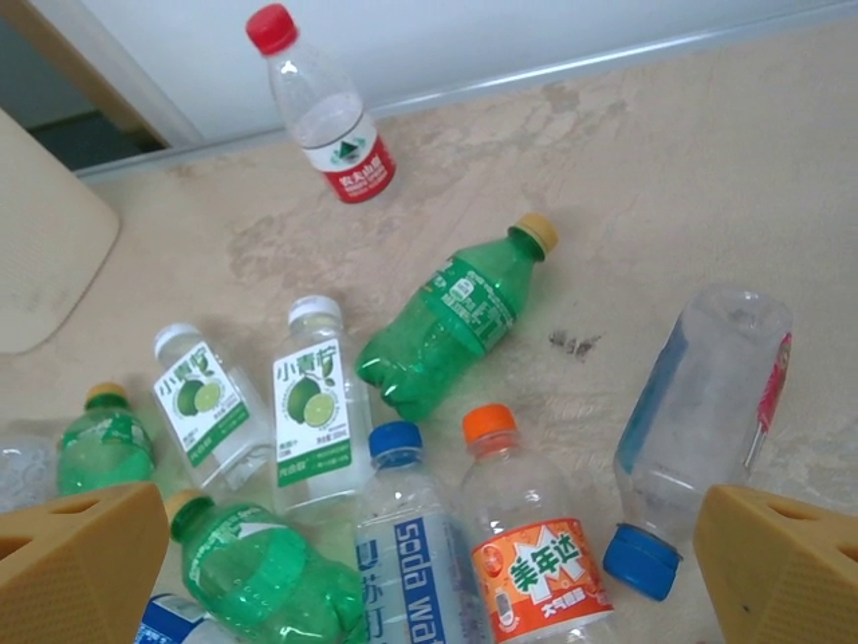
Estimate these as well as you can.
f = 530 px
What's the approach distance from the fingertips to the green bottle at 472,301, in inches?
8.8in forward.
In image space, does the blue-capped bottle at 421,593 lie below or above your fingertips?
In the image, the blue-capped bottle at 421,593 is below the fingertips.
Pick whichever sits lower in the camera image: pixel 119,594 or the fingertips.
In the camera image, pixel 119,594 appears lower than the fingertips.
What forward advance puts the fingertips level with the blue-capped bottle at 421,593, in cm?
Approx. 9.5cm.
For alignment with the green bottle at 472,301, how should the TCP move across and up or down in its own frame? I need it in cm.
It's 2.5cm right and 6.3cm down.
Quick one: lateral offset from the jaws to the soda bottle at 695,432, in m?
Roughly 0.123m right for the soda bottle at 695,432.
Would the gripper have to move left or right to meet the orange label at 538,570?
Right, as far as I can tell.
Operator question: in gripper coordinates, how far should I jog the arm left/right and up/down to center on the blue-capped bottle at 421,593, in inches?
Shift 0.2in left and 6.1in down.
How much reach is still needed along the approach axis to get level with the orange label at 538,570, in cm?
Estimated 9.1cm.
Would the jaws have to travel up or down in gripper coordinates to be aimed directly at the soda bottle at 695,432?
It's down.
